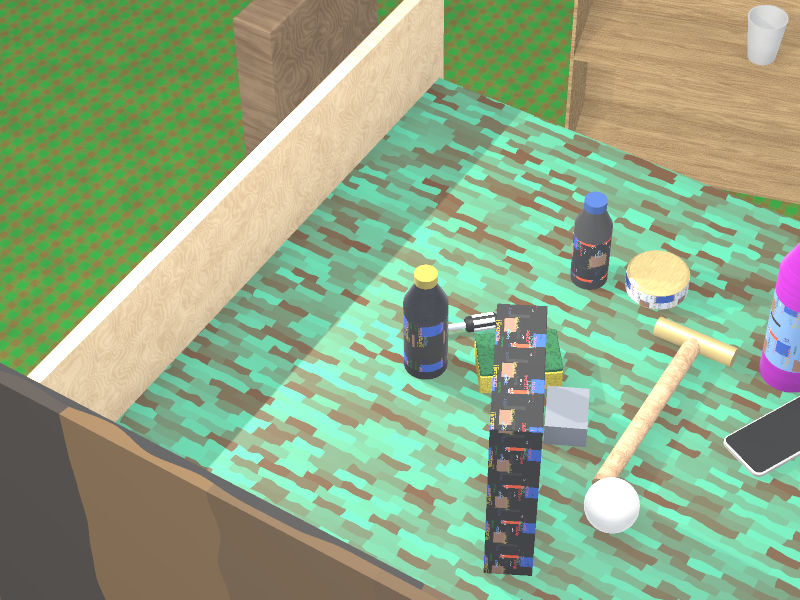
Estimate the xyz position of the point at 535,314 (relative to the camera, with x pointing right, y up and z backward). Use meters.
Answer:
(0.154, -0.016, -2.067)

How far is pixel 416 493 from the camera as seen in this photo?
2235 millimetres

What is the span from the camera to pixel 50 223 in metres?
3.863

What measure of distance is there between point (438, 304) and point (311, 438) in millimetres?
234

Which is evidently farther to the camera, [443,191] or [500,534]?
[443,191]

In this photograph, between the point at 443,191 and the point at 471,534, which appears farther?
the point at 443,191

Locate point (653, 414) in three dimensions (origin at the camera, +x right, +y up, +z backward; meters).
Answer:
(0.319, -0.144, -2.288)

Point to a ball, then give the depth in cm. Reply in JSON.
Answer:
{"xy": [611, 505], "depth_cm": 214.6}

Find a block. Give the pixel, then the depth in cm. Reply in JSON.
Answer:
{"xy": [566, 416], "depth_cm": 226.9}

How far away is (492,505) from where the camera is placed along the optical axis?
205.4cm

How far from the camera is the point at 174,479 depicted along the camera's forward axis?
1693mm

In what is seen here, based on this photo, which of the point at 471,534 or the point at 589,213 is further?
the point at 589,213

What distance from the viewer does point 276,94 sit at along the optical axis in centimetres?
341.0

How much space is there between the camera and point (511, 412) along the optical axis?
197.0cm

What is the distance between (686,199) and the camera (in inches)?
101.67

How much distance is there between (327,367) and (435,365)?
0.144 meters

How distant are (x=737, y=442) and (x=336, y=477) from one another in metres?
0.503

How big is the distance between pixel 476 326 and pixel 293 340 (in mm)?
243

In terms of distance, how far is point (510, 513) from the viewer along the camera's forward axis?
206.2cm
